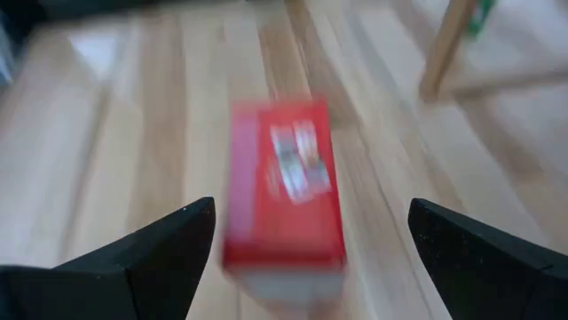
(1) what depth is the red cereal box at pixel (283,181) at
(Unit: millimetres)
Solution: 99
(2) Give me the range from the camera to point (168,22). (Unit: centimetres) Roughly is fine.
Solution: 42
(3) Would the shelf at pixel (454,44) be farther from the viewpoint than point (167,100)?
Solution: no
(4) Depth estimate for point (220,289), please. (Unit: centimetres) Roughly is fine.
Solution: 20
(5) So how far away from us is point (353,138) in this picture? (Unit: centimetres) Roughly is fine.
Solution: 27
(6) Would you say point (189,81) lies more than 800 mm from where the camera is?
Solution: no
